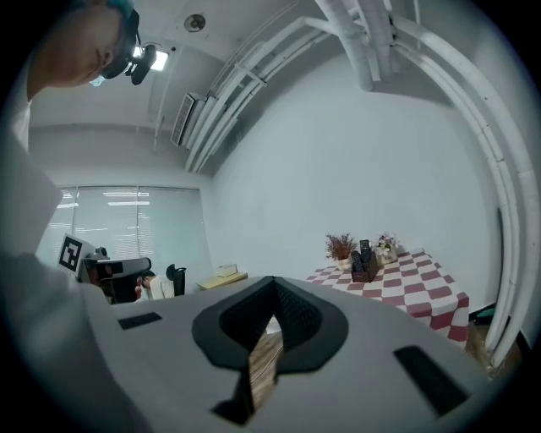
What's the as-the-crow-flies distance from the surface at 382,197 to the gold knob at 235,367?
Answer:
not in the image
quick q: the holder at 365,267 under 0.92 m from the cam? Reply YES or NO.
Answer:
YES
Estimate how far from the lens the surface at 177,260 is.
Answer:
1.63 m
